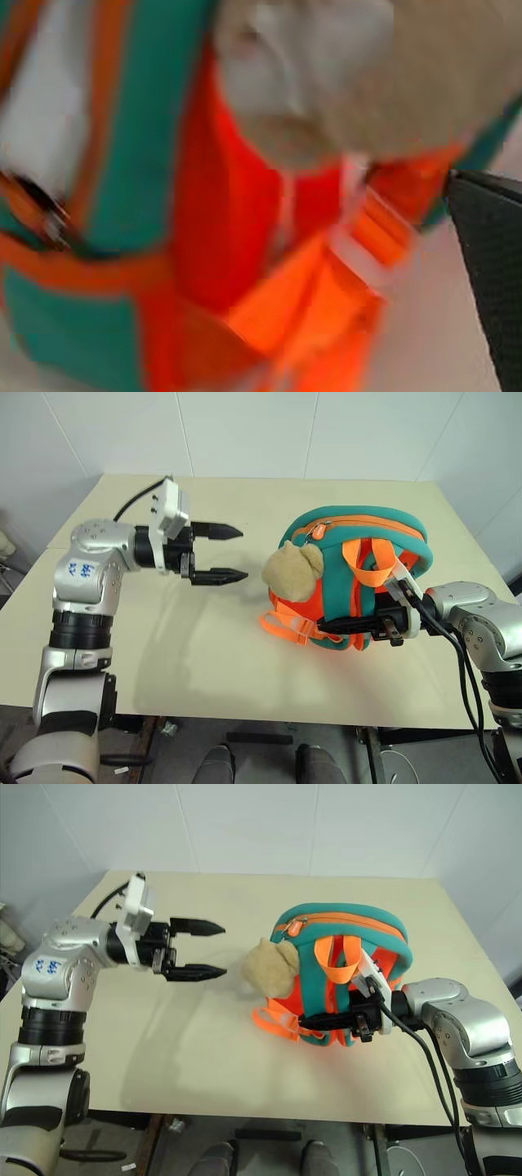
Along the viewing direction, how far away is pixel <514, 325> (cm)? Just the number. 9.1
Tell me how far it is between the tan plush toy at <398, 4> and pixel <507, 281>. Use cm. Just the number. 5.3
Could you check if the tan plush toy at <398, 4> is closer to the camera than 9 cm? Write 1 for yes and 0 for no. 0
How far into the scene is pixel <507, 281>, counting from the camera (cm)? Just the number. 9.3
Checking: how far is pixel <343, 38> from my camera right now (cm)? Just the number. 12.4
Let me check the distance from pixel <278, 31> to pixel <343, 38>. Use cm. Just the number. 1.2
Quick one: depth of pixel <278, 31> (cm)? Just the number. 12.6
